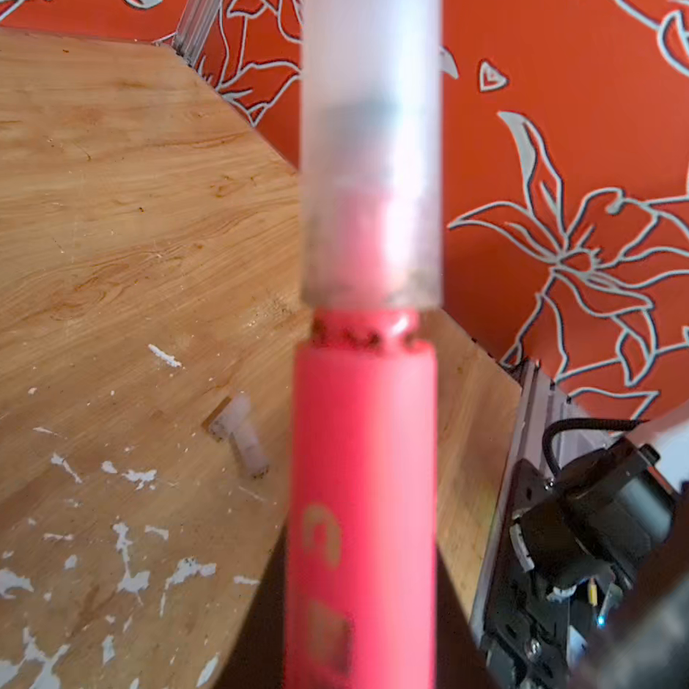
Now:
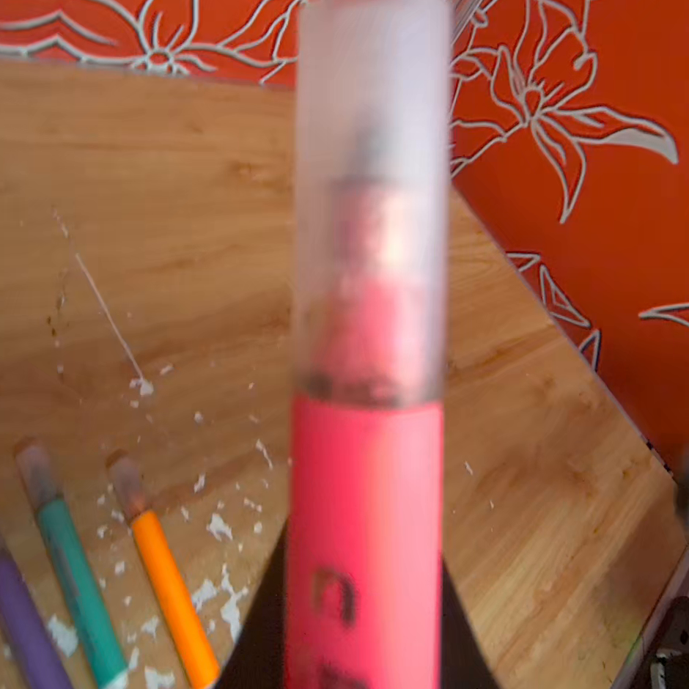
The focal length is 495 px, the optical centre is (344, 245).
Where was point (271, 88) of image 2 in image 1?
[7, 31]
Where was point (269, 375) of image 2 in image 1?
[58, 371]
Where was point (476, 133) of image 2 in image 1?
[273, 74]
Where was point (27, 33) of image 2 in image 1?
out of view
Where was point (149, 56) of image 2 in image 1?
out of view
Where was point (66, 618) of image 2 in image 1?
out of view
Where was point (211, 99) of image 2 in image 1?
out of view
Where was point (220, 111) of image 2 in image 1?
out of view
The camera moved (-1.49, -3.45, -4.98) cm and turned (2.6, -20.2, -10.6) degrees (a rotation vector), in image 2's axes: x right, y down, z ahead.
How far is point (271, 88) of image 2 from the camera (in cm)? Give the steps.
Match in image 1: (7, 31)
Lens distortion: small, but non-square pixels can throw off triangulation
Estimated depth ≈ 72.2 cm
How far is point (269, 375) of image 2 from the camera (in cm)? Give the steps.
Match in image 1: (58, 371)
Lens distortion: small, but non-square pixels can throw off triangulation
Estimated depth ≈ 42.3 cm
